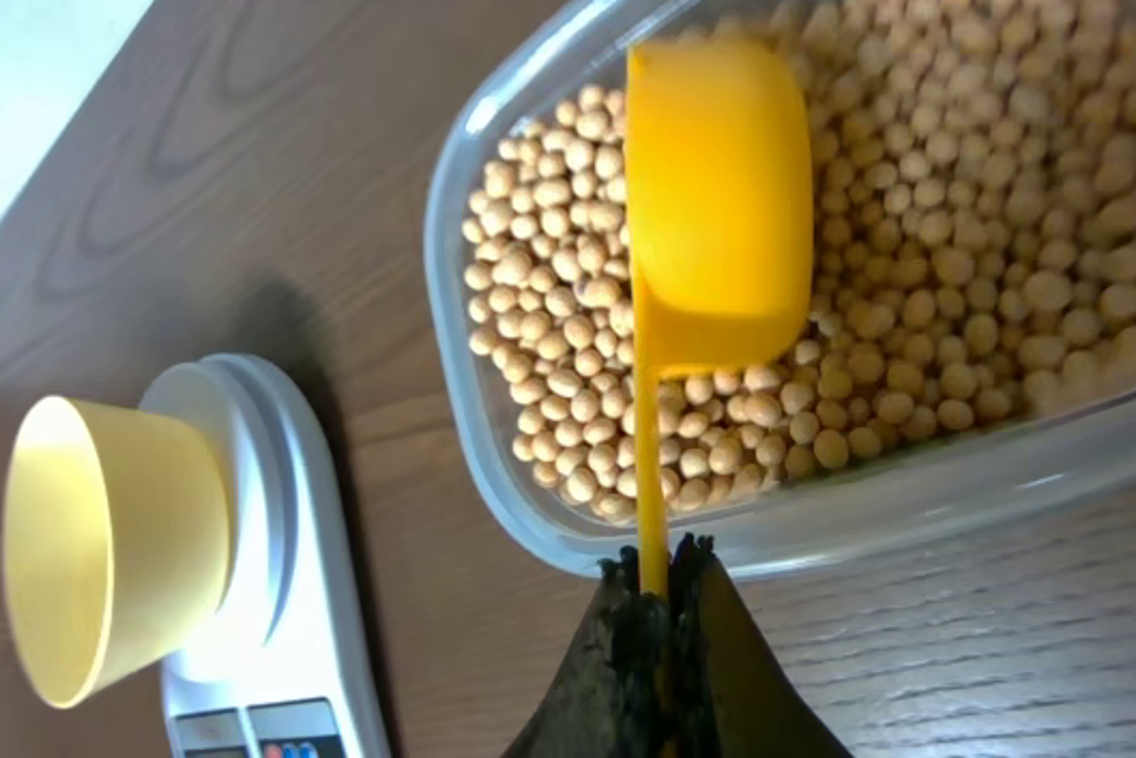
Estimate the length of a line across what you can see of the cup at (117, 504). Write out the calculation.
Actual size: about 9.9 cm
Opposite edges: (117, 409), (117, 679)
Apparent size = 679 - 409 = 270 px
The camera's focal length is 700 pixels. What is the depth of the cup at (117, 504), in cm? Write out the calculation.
Depth = focal length * actual size / apparent size = 700 * 9.9 / 270 = 25.7 cm
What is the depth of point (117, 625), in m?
0.240
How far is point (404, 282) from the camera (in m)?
0.288
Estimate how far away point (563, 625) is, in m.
0.235
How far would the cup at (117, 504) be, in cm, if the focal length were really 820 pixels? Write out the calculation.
Depth = focal length * actual size / apparent size = 820 * 9.9 / 270 = 30.1 cm
